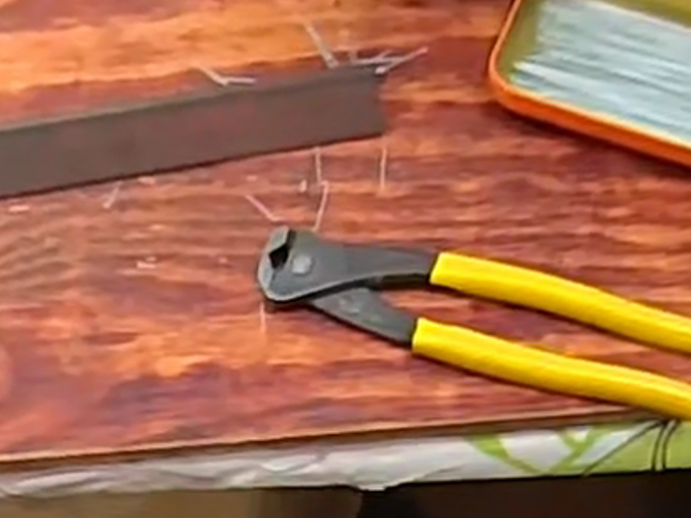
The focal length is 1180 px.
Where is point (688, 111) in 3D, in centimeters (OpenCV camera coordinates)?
(13.6, -5.7, 47.1)

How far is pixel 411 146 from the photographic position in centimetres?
47.2

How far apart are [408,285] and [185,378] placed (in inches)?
3.47

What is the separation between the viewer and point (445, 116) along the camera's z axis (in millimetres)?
477

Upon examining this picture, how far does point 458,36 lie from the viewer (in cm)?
50.2

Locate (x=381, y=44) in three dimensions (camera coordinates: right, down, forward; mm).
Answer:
(15, -88, 502)

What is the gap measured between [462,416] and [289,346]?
68 mm

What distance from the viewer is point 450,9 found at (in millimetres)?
511

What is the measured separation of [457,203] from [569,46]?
3.42 inches

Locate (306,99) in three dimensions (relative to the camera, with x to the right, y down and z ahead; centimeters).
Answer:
(-1.5, -6.2, 47.5)

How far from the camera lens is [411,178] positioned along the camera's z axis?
0.466 meters

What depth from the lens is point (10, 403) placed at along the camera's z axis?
418 millimetres

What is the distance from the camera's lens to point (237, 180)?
467mm

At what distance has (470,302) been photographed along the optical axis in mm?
436

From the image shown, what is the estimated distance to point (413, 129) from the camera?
475 mm

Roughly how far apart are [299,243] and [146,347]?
0.220ft

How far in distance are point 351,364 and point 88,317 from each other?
0.099 metres
